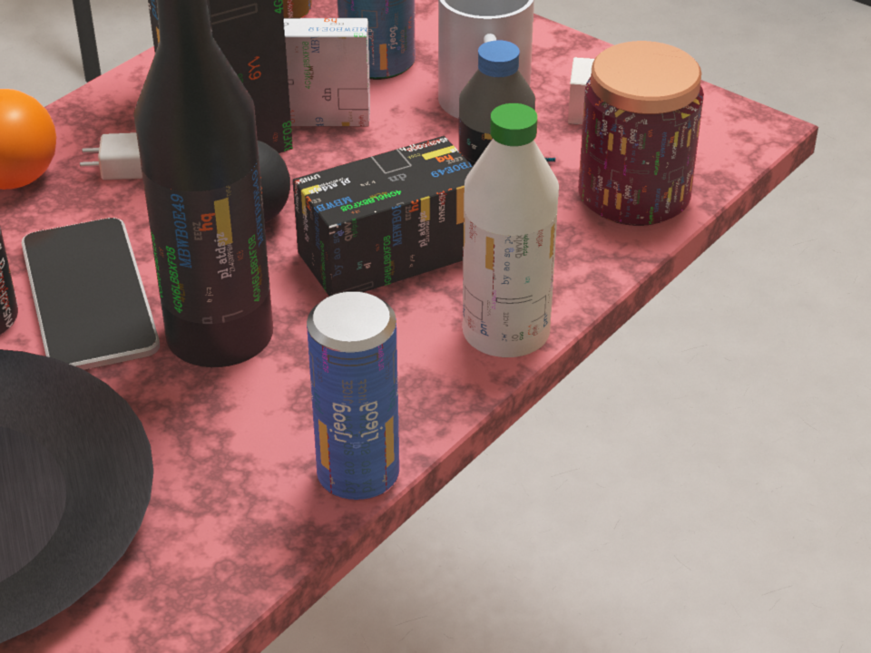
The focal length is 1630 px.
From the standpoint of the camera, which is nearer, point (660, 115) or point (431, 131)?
point (660, 115)

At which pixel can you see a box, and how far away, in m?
(382, 217), 1.154 m

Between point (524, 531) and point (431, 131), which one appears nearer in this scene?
point (431, 131)

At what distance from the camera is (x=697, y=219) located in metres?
1.257

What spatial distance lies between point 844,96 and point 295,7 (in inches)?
59.16

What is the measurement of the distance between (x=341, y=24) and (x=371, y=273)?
0.798 feet

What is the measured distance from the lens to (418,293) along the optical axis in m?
1.189

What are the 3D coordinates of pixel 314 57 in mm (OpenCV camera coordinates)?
(-97, -215, 1309)

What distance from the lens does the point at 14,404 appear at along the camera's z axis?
1.087 meters

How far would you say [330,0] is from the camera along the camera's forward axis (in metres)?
1.510

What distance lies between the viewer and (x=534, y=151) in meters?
1.053

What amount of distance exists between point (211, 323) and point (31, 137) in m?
0.257

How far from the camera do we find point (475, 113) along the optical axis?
119.9 centimetres

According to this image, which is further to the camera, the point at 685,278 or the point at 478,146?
the point at 685,278

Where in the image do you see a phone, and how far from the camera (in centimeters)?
[89, 294], 117.6 centimeters

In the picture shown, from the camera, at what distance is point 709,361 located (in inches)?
87.73

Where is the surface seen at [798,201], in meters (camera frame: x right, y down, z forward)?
(0.557, -0.191, 2.505)

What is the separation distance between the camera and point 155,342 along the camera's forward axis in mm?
1136

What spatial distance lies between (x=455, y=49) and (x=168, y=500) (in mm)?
478
